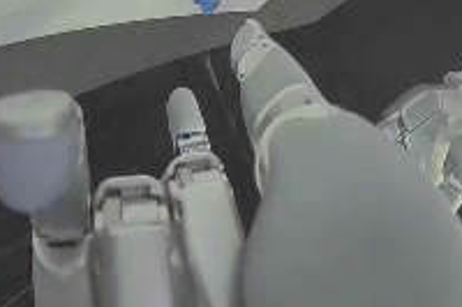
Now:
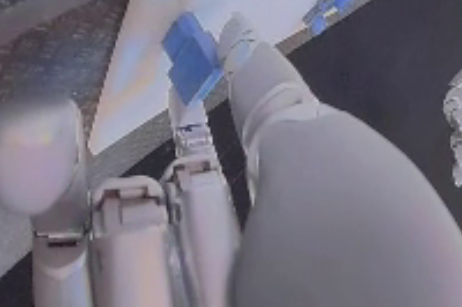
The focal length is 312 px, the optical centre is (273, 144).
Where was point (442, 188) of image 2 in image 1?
hidden
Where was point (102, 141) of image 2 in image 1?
out of view
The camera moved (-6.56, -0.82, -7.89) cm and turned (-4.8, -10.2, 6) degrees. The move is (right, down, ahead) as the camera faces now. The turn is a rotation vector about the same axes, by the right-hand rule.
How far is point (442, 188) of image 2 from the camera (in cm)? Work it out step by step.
Match in image 1: hidden, so can't triangulate
Depth ≈ 106.7 cm
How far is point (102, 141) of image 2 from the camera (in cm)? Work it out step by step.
Match in image 1: out of view, so can't triangulate
Depth ≈ 16.4 cm
